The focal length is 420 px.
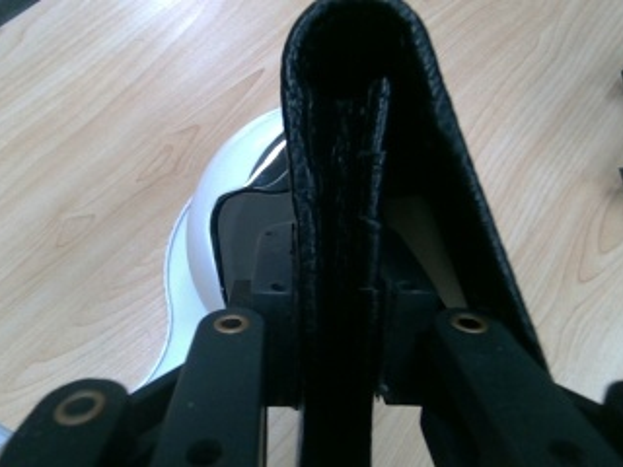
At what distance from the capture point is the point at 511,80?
13.74 inches

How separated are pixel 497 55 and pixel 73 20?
351mm

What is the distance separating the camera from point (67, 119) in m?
0.302

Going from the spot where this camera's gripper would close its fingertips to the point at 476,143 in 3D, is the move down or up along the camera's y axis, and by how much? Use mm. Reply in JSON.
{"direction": "up", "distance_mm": 76}

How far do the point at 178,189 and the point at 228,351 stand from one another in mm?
246

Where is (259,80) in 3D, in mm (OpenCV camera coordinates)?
(-41, -120, 328)

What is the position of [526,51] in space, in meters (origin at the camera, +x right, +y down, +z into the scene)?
(0.177, -0.151, 0.361)

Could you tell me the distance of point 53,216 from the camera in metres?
0.276

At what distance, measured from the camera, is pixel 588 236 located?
30.8 centimetres

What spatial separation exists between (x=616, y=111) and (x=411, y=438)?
0.298 m

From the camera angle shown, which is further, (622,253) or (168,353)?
(622,253)

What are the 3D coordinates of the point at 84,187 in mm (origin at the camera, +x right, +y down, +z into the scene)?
(-159, -32, 285)

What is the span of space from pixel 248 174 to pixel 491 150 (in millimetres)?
225

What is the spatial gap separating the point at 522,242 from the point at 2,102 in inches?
15.49

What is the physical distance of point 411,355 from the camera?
0.078 metres

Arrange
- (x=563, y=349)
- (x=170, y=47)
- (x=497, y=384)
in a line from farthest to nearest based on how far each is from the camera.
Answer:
(x=170, y=47) > (x=563, y=349) > (x=497, y=384)

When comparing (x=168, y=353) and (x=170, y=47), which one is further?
(x=170, y=47)

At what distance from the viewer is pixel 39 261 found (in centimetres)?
26.5

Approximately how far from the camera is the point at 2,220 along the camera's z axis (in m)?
0.272

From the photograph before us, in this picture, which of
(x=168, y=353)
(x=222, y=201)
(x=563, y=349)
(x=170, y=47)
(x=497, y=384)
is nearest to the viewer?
(x=497, y=384)

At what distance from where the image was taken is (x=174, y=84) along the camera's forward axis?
0.321 meters

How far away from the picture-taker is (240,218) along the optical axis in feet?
0.561

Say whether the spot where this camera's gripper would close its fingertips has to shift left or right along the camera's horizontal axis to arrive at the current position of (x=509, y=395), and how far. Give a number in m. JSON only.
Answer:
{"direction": "right", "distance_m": 0.024}

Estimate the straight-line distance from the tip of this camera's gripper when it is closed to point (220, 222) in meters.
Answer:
0.071

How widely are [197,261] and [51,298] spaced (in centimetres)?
14.3

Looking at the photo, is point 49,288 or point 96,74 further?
point 96,74

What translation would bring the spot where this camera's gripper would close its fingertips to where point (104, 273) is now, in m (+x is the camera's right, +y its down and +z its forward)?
(-0.137, 0.019, 0.153)
